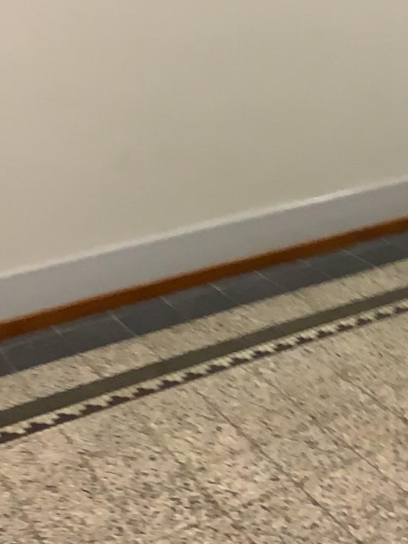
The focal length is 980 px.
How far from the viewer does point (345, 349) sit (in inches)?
124

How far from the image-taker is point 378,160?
4054 millimetres

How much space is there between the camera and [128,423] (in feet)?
9.32

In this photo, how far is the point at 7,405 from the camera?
298cm

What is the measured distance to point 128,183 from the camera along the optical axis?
3555mm

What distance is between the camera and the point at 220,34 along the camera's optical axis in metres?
3.54

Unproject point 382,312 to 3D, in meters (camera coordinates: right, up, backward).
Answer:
(0.61, -0.14, -3.38)

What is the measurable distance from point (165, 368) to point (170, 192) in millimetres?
786

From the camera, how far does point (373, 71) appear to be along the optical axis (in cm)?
390

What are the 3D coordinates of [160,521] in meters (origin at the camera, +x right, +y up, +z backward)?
(-0.10, -0.58, -2.42)

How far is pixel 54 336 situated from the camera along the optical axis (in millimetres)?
3399

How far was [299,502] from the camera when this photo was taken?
2441 mm

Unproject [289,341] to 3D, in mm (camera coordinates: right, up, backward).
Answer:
(281, -223, -3243)
